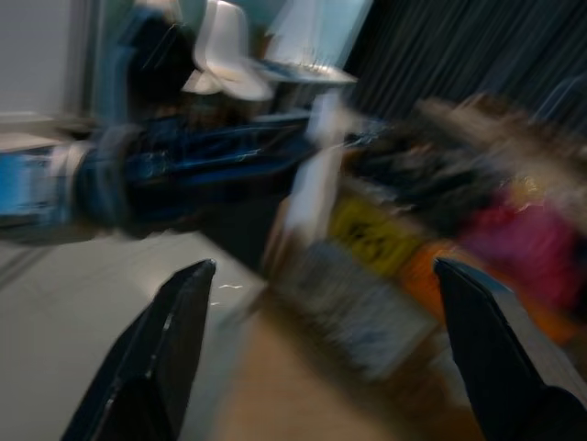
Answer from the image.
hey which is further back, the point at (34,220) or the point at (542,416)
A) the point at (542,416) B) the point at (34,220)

B) the point at (34,220)

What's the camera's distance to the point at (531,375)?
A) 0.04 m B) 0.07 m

B) 0.07 m

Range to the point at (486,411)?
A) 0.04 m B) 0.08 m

B) 0.08 m

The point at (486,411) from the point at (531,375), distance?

0.02 m

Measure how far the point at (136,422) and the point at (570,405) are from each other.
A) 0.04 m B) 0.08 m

B) 0.08 m

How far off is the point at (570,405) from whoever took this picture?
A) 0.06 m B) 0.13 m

A) 0.06 m

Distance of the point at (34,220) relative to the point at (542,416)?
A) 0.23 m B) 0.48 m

A) 0.23 m

